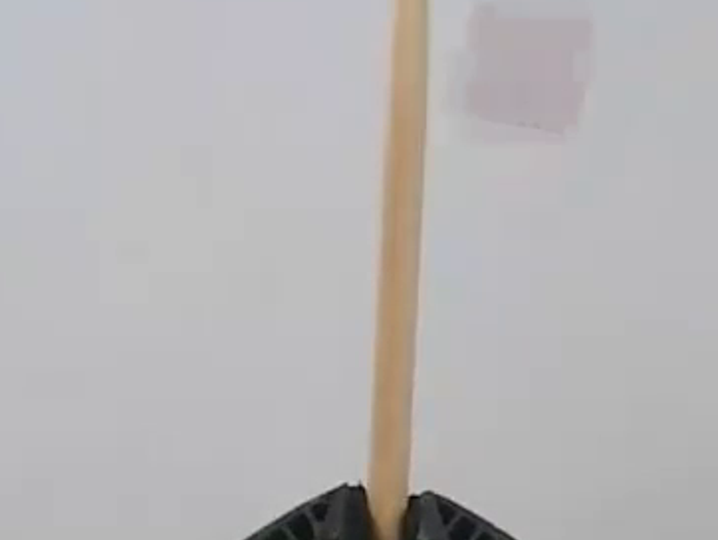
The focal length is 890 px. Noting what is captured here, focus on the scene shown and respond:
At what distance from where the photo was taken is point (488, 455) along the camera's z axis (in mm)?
446

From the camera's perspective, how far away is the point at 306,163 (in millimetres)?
446

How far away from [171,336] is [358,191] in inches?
4.91

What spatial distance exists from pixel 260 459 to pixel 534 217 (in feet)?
0.626

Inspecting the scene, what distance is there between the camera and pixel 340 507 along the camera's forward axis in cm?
11.9

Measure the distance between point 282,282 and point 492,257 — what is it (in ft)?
0.351

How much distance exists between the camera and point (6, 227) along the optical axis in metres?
0.483

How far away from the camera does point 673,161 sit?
410 mm

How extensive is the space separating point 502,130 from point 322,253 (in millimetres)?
107

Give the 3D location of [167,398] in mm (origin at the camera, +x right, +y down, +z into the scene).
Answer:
(-100, 68, 480)

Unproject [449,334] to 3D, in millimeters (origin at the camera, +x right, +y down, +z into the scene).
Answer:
(45, 32, 443)

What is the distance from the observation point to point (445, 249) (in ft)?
1.436

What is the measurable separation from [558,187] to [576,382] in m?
0.096

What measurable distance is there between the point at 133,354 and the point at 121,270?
0.044 meters

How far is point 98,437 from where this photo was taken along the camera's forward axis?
19.35 inches

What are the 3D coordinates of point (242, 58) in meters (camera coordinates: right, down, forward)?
(-0.054, -0.100, 0.444)

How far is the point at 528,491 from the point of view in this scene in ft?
1.458

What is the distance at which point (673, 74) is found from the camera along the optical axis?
405 millimetres
